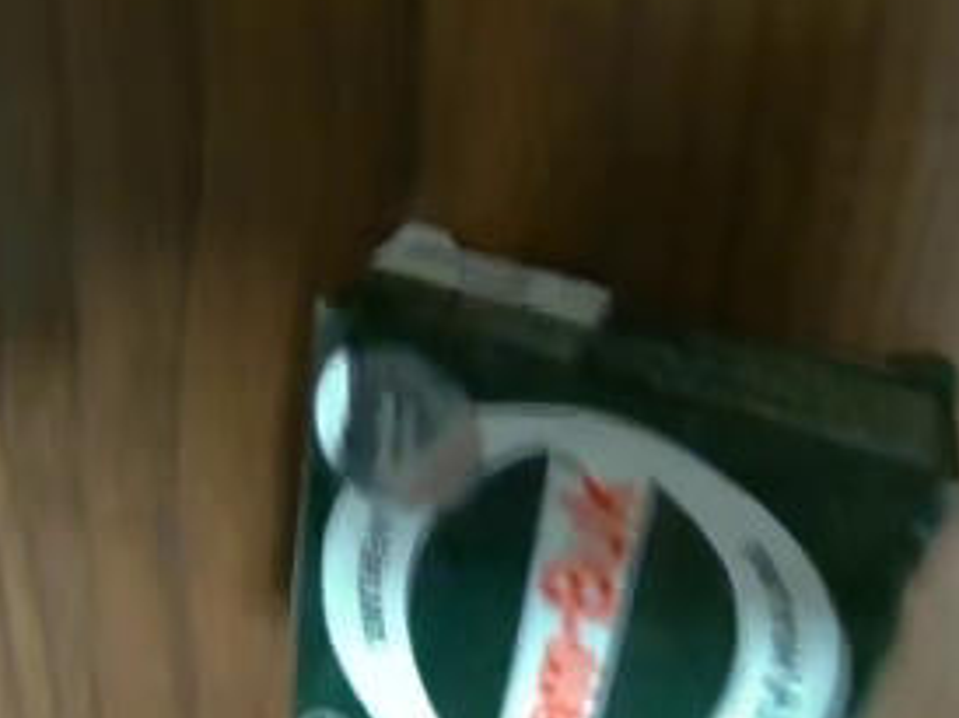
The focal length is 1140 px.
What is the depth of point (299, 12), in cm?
11.9
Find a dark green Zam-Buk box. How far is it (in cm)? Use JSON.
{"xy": [621, 520], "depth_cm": 11.0}
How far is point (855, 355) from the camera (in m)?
0.121
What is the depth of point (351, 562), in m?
0.120
